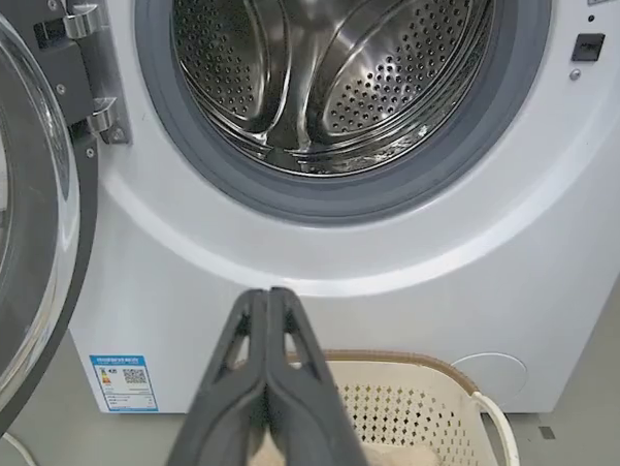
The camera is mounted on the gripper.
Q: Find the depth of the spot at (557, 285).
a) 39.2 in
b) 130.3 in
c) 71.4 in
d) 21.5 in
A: d
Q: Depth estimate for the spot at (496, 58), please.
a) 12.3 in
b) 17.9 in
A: b
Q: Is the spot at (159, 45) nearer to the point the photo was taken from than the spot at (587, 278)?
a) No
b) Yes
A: b
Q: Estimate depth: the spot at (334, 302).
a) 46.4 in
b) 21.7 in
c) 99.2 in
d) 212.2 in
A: b
